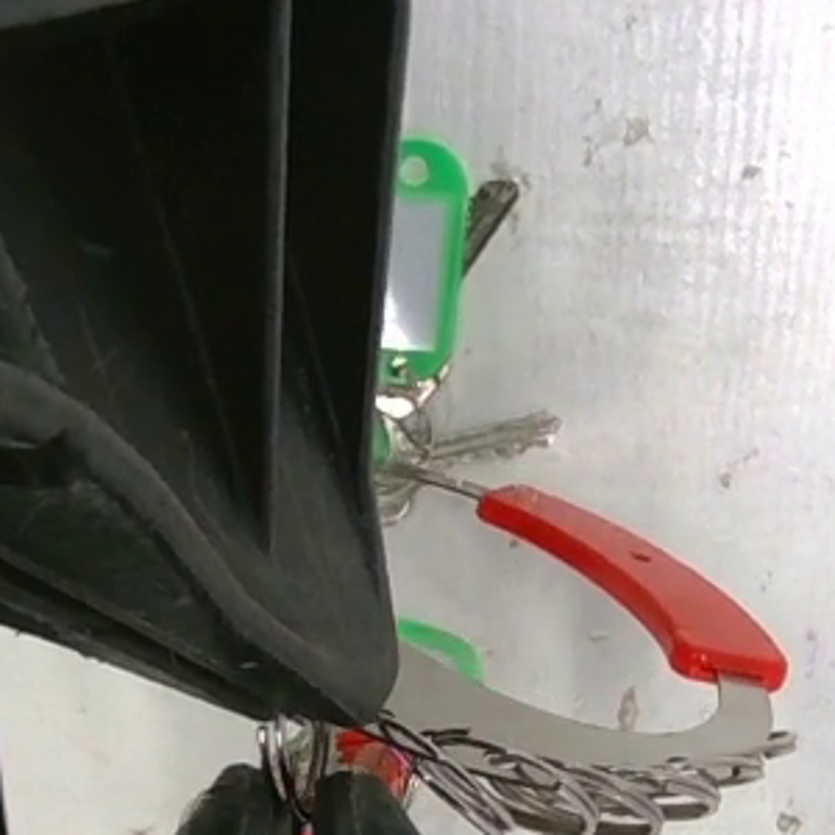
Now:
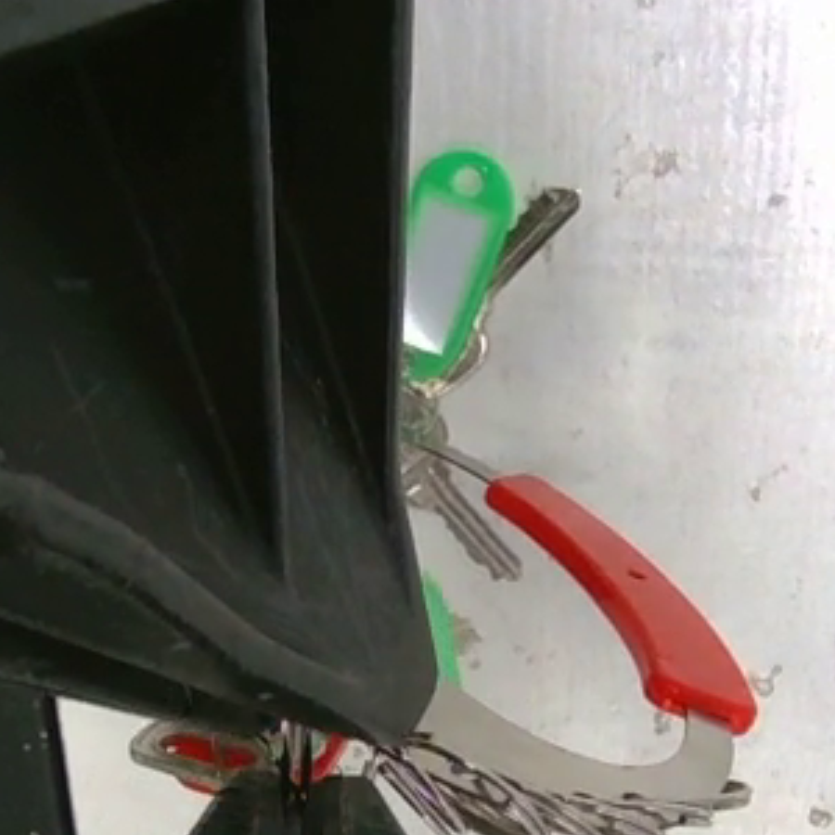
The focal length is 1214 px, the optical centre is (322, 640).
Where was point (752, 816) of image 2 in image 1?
[718, 823]
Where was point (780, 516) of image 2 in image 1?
[751, 503]
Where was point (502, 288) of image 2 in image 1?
[472, 266]
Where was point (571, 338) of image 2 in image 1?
[537, 313]
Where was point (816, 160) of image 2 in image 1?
[792, 130]
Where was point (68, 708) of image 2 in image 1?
[7, 700]
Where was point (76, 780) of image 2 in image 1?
[8, 780]
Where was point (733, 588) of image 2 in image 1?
hidden
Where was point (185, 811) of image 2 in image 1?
[123, 814]
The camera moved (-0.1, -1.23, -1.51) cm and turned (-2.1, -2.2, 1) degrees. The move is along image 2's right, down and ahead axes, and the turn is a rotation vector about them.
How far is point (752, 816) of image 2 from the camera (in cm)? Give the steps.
Match in image 1: (718, 823)
Lens distortion: small
With the camera's turn undone = (718, 823) rotated by (2.1, 2.2, -1) degrees = (771, 772)
Disparity in y = 772 - 816 = -44 px
Pixels from centre = 772 - 640 = 132 px
Depth = (focal length * move down - pixels from centre * move ahead) / disparity = (1214 * (-1.23) - 132 * (-1.51)) / (-44) = (-1493.22 - (-199.32)) / (-44) = -1293.9 / (-44) = 29.4 cm
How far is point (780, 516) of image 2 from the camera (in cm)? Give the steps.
Match in image 1: (751, 503)
Lens distortion: small
With the camera's turn undone = (751, 503) rotated by (2.1, 2.2, -1) degrees = (804, 447)
Disparity in y = 447 - 516 = -69 px
Pixels from centre = 447 - 640 = -193 px
Depth = (focal length * move down - pixels from centre * move ahead) / disparity = (1214 * (-1.23) - (-193) * (-1.51)) / (-69) = (-1493.22 - 291.43) / (-69) = -1784.65 / (-69) = 25.9 cm
